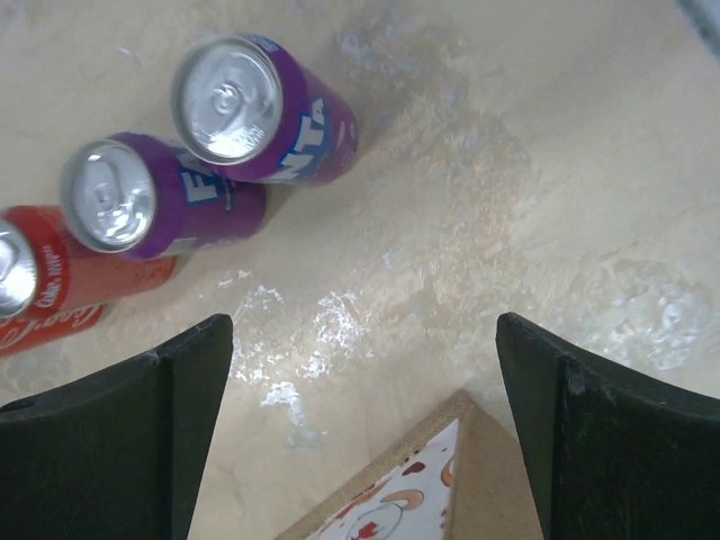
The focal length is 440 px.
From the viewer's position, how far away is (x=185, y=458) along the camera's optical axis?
0.363ft

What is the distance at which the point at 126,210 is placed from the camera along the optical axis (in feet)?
0.69

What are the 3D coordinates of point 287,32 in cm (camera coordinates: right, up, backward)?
(-5.3, 16.3, -29.2)

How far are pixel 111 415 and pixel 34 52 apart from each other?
0.39 metres

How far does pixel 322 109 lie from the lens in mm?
212

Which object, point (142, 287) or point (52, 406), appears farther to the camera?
point (142, 287)

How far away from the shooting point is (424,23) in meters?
0.27

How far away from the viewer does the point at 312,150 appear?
217 millimetres

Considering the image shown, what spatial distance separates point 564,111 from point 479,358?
0.535ft

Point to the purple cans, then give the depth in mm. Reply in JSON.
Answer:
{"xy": [264, 109], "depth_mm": 186}

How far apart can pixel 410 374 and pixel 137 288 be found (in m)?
0.20

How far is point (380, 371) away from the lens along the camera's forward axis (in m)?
0.31

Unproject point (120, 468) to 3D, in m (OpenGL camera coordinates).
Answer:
(-0.047, -0.036, -0.082)

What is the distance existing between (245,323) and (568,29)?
0.939 ft

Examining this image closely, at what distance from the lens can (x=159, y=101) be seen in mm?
321

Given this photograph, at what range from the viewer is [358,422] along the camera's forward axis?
32.4 cm

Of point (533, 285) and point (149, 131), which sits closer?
point (533, 285)

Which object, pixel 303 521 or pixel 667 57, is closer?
pixel 667 57
